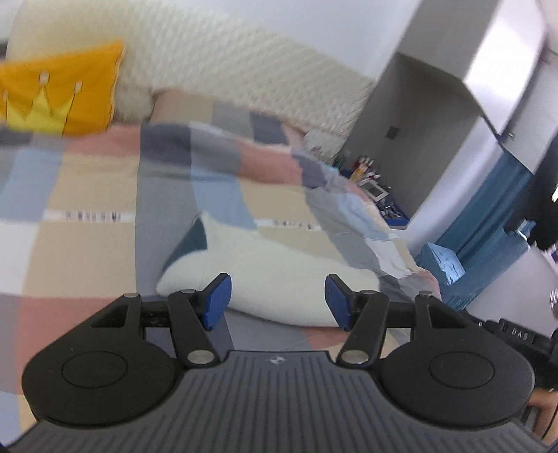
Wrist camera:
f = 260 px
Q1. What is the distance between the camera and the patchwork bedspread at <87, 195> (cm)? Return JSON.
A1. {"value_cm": 56}

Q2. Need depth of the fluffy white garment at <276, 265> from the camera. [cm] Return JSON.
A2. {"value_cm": 57}

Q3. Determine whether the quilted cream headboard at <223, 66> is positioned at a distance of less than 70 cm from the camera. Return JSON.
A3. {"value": false}

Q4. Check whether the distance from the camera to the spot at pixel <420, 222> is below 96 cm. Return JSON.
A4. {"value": false}

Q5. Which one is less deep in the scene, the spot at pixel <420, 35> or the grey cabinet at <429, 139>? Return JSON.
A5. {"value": "spot at pixel <420, 35>"}

